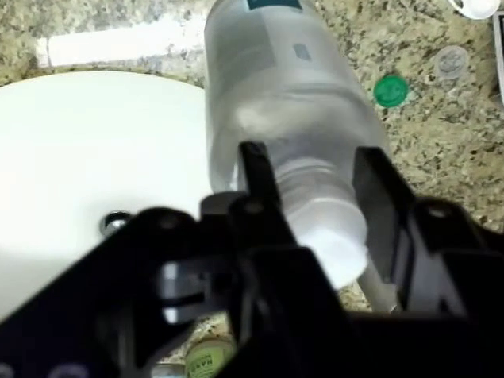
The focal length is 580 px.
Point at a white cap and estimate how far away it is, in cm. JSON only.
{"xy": [327, 222], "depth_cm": 15.2}
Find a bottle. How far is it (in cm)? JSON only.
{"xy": [285, 93], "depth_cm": 18.7}
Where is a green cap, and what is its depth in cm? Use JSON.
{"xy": [390, 91], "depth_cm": 55.8}
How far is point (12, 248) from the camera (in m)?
0.628
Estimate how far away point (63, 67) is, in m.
0.524
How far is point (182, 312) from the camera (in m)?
0.120
